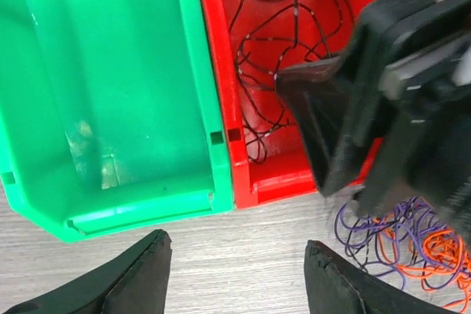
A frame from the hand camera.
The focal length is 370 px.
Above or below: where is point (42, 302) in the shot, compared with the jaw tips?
Point (42, 302) appears below the jaw tips in the shot.

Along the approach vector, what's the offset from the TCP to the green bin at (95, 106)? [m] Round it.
The axial distance from the jaws to the green bin at (95, 106) is 0.14 m.

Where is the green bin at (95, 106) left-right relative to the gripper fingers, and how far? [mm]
The left/right gap between the gripper fingers and the green bin at (95, 106) measures 102 mm left.

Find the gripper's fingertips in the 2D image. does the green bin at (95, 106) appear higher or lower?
In the 2D image, the green bin at (95, 106) appears higher than the gripper's fingertips.

